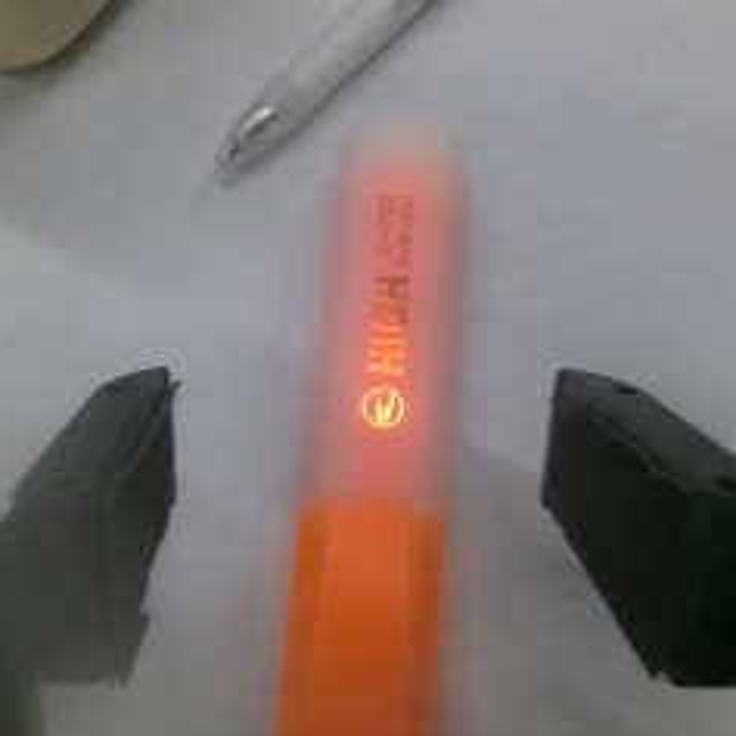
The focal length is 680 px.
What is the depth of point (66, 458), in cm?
7.4
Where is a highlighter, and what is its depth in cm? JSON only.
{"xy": [374, 467], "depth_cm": 11.3}
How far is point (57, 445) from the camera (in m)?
0.08
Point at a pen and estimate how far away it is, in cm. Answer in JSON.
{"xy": [312, 79], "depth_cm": 15.2}
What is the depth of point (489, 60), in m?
0.16
